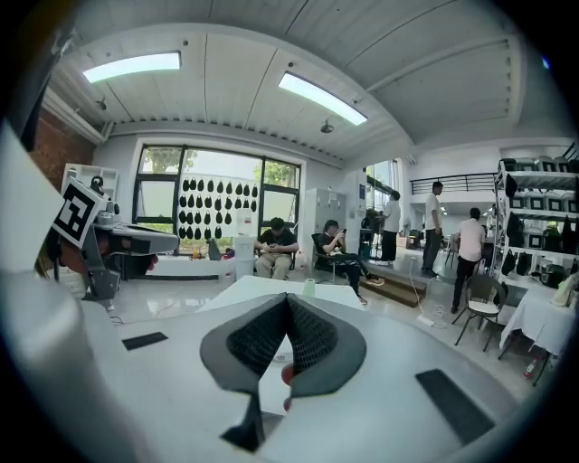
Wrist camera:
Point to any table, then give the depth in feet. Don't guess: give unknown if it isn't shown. (263,288), 2.4 feet
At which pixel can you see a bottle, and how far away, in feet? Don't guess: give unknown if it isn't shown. (309,286), 1.8 feet
